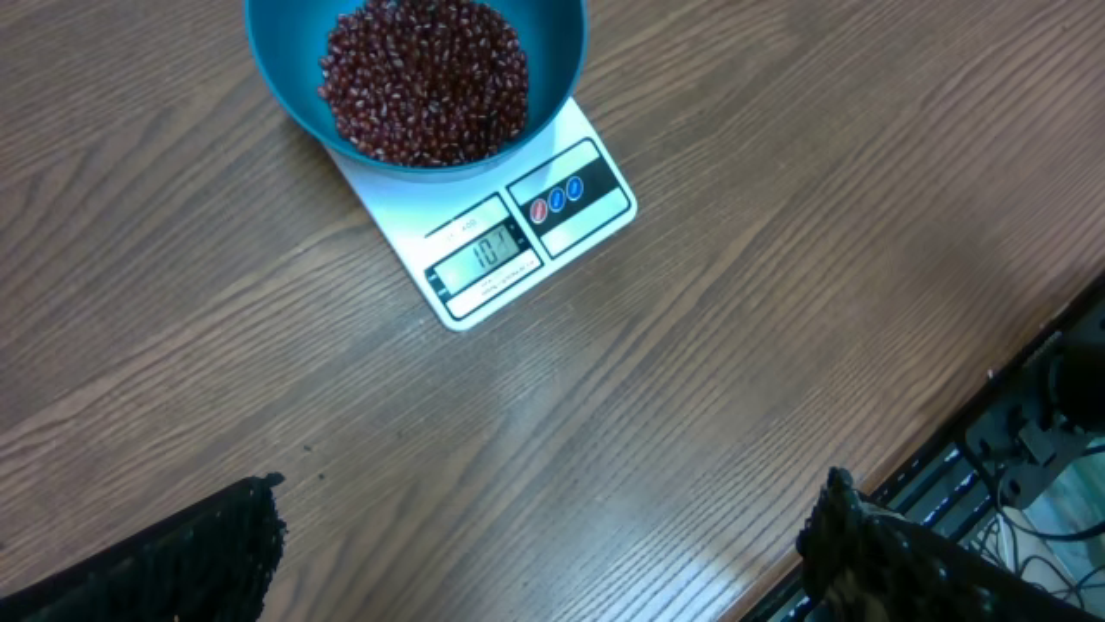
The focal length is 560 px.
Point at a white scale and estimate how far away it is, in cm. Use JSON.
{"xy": [486, 232], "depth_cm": 35.6}
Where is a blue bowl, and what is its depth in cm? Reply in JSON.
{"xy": [289, 25], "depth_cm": 29.5}
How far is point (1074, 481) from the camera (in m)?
0.415
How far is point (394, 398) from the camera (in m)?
0.352
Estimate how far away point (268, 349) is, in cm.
34.2
